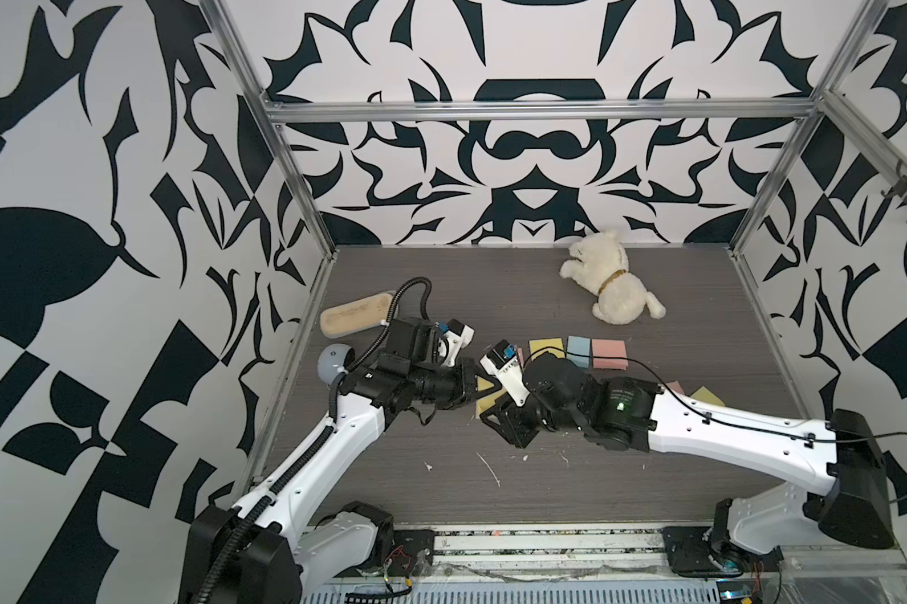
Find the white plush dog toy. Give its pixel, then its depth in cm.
(599, 263), 105.4 cm
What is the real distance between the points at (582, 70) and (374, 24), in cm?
41.4
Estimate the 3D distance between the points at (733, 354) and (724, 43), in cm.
66.5
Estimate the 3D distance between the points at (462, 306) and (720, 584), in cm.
75.5
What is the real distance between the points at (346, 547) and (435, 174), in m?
0.81
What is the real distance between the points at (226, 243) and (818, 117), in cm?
125.9
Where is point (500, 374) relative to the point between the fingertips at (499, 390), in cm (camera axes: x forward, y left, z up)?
-13.3, -0.6, 5.4
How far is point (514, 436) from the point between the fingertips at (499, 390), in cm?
16.0
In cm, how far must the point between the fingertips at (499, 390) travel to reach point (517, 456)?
18.3
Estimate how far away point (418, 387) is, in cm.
65.9
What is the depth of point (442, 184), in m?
1.09
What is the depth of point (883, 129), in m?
0.79
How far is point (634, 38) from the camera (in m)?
0.84
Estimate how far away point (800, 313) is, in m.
1.01
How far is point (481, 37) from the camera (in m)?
0.84
